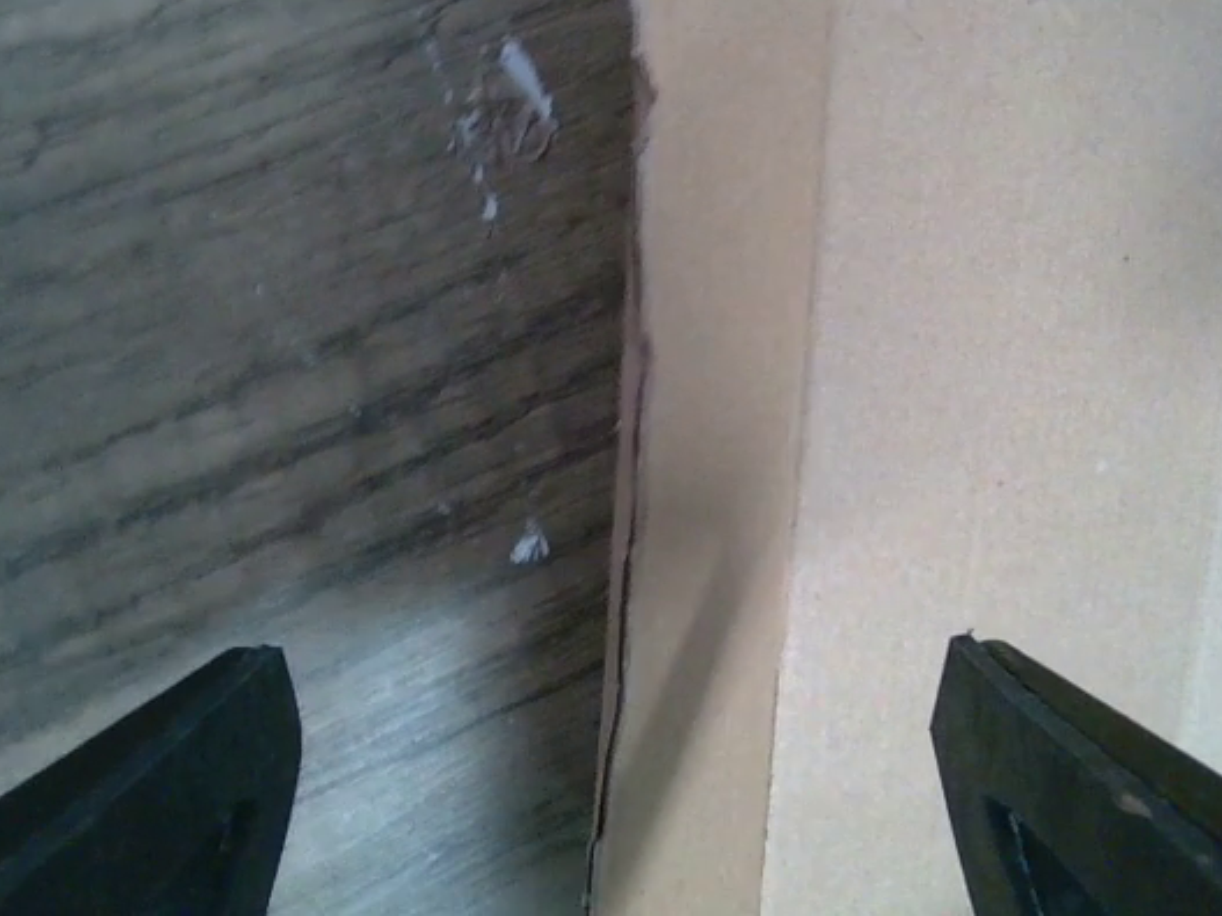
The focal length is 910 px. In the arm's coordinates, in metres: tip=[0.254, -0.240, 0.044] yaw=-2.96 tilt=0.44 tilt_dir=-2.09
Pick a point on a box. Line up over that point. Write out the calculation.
Box: at (986, 349)
Where the gripper would land: (543, 584)
Gap right in the picture ≈ 0.074 m
Gap up in the picture ≈ 0.031 m
Picture right, in the arm's axes = (cos(yaw), sin(yaw)) = (cos(-2.96), sin(-2.96)) = (-0.984, -0.181)
Picture up, in the arm's axes = (-sin(yaw), cos(yaw)) = (0.181, -0.984)
Move = gap right × picture right + gap up × picture up = 0.074 × (-0.984, -0.181) + 0.031 × (0.181, -0.984) = (-0.067, -0.044) m
New position = tip + move = (0.254, -0.240) + (-0.067, -0.044) = (0.187, -0.284) m
Length of the move = √((-0.067)² + (-0.044)²) = 0.080 m
Lined up before the move (within 0.02 m)? 0.080 ≥ 0.02, so no
